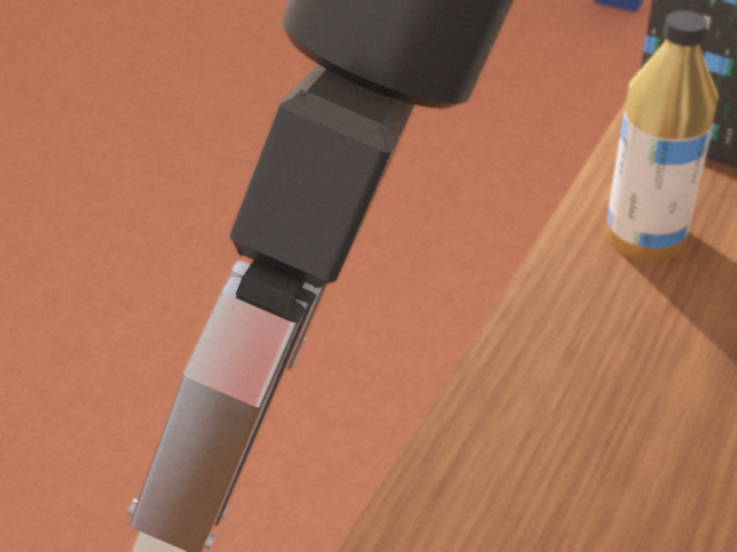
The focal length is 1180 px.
Give the depth of the bottle at pixel [663, 146] relative to the camera. Tell me briefly.
Answer: Somewhere near 3.0 feet.
Depth estimate for pixel [652, 231], please. Tell me briefly.
Answer: I'd estimate 3.2 feet.
Could you estimate how far pixel [121, 312] is from the camera? Tell me briefly.
Answer: The camera is 7.1 feet from pixel [121, 312].
Please report the distance between the lens and pixel [325, 537]. Tell me briefly.
Answer: It's roughly 5.9 feet from the lens.
Pixel [725, 100] or pixel [426, 336]: which one is farther away from the camera? Tell me briefly.
Answer: I'd go with pixel [426, 336].
I wonder if pixel [425, 379] is further away from the camera than pixel [732, 79].
Answer: yes
